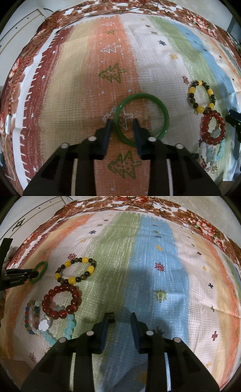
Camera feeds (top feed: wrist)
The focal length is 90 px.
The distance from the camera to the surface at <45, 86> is 141 millimetres.
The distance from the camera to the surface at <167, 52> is 169 millimetres.
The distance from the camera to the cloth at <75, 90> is 134 millimetres.
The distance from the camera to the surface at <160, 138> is 105 millimetres.
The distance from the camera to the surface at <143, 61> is 154 millimetres.
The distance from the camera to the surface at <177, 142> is 102 millimetres.
